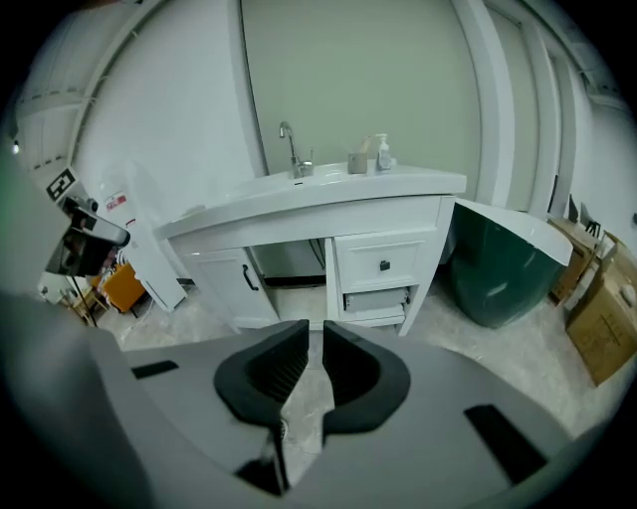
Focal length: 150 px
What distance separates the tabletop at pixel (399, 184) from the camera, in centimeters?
31.0 cm
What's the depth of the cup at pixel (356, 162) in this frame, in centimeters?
62.5 cm
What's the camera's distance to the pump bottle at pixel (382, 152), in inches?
23.2 in
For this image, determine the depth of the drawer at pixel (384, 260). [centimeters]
42.6 cm
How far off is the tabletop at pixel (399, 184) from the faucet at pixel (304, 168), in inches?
20.5 in
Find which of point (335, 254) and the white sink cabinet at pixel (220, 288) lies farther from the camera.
the white sink cabinet at pixel (220, 288)
